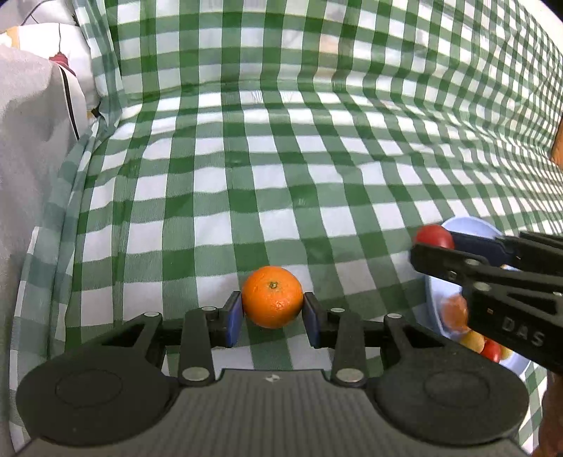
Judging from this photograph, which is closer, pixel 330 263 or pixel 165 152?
pixel 330 263

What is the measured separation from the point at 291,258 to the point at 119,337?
0.167 metres

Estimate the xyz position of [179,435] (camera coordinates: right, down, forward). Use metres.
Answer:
(-0.019, 0.040, 0.038)

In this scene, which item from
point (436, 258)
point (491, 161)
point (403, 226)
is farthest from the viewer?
point (491, 161)

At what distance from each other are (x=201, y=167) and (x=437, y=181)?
0.305m

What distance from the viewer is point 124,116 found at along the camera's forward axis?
308 millimetres

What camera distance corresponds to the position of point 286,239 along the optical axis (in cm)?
23.3

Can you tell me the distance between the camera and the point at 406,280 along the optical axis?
228mm

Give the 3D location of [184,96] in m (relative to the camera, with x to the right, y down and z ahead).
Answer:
(-0.137, -0.210, 0.341)

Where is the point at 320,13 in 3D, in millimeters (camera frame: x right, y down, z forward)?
(69, -335, 285)

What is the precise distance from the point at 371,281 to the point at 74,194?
0.312m

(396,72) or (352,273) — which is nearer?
(352,273)

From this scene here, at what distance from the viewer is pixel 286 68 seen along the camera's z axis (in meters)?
0.350

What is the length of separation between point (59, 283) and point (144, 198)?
0.383ft

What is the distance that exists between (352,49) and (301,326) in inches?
16.48

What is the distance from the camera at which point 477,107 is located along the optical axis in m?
0.432

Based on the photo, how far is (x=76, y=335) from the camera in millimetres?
154

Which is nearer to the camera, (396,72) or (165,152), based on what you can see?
(165,152)

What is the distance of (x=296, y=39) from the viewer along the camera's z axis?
317 millimetres

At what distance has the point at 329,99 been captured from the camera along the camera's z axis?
1.214 ft

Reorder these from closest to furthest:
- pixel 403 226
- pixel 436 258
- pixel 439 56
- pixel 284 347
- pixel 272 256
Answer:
1. pixel 436 258
2. pixel 284 347
3. pixel 272 256
4. pixel 403 226
5. pixel 439 56

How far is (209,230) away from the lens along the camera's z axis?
22.4 centimetres

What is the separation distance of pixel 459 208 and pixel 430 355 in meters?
0.309
